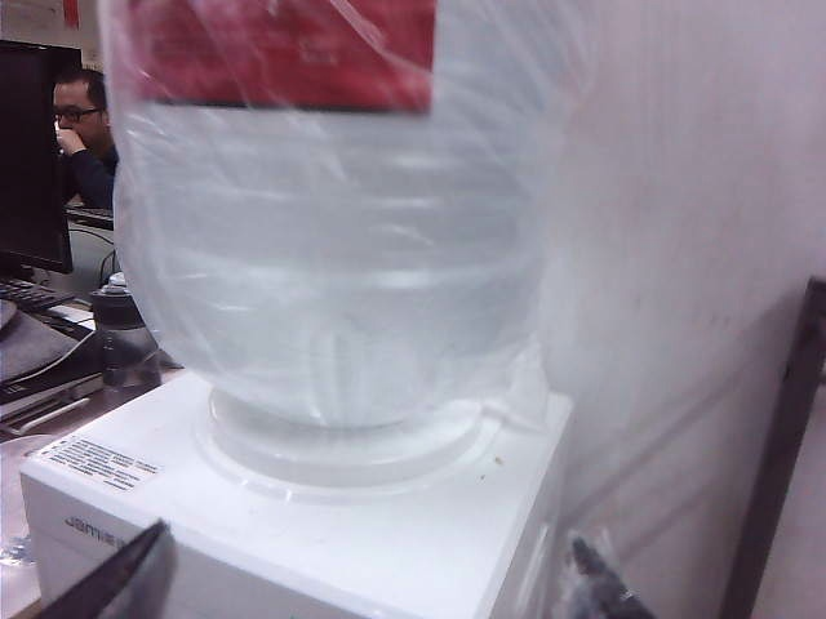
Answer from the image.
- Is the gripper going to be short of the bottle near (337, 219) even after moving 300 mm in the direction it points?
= no
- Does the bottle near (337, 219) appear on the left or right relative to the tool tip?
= left
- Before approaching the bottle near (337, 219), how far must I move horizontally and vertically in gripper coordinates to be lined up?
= 33 mm to the left, then 24 mm down
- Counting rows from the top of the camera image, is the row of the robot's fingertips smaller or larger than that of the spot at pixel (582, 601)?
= smaller
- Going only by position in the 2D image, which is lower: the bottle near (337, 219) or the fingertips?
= the fingertips
